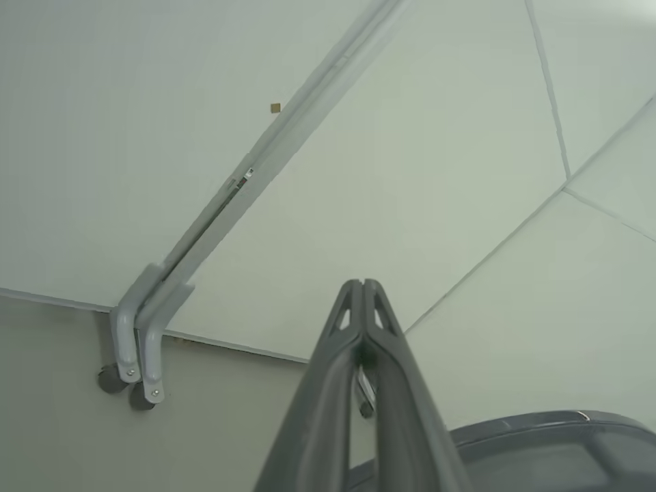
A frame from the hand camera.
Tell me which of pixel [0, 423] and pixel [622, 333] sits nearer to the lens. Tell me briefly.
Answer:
Looks like pixel [0, 423].
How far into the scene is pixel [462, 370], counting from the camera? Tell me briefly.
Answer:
That's 109 centimetres.
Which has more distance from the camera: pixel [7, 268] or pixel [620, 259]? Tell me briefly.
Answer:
That would be pixel [620, 259].
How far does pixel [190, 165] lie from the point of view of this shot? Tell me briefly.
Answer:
Its depth is about 70 centimetres.
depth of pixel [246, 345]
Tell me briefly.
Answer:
Its depth is about 101 centimetres.
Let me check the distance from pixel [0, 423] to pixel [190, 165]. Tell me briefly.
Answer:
roughly 56 centimetres
